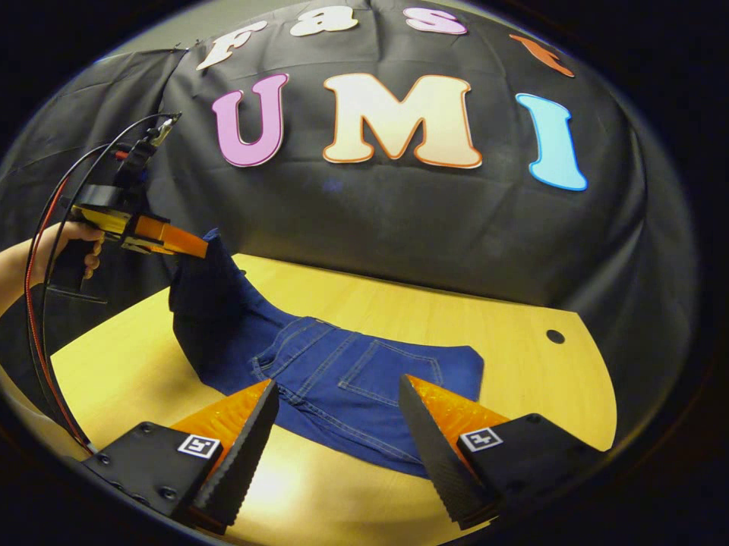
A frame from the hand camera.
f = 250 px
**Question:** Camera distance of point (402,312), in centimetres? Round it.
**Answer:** About 53 centimetres

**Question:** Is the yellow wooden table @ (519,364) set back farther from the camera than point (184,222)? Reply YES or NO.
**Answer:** NO

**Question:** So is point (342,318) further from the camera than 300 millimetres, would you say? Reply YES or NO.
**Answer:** YES

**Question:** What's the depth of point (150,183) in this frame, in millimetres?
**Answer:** About 720 millimetres

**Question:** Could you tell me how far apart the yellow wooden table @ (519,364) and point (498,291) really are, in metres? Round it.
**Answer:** About 0.26 metres

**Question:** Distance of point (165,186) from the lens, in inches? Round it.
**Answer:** About 28 inches

